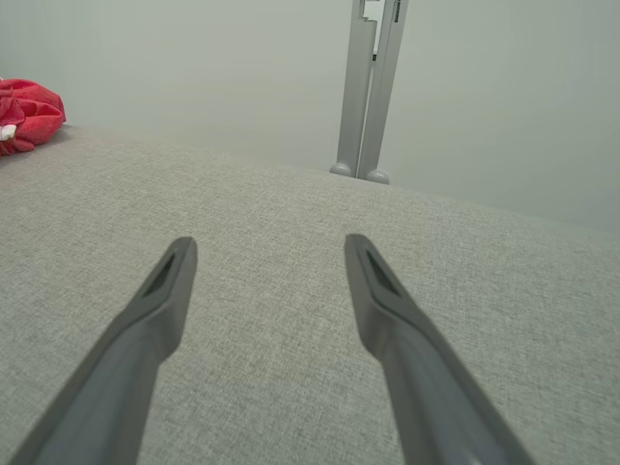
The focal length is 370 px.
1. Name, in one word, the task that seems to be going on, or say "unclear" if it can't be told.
Unclear
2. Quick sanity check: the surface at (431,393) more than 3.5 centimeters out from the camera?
Yes.
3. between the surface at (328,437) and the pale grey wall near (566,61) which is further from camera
pale grey wall near (566,61)
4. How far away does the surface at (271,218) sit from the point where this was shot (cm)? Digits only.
27.1
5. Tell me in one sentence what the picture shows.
Two grey gripper fingers reach out empty over a speckled grey surface, with a crumpled red cloth-like item at the left edge and grey upright bars against a pale background.
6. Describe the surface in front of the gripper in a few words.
Flat, grey, fabric-like surface
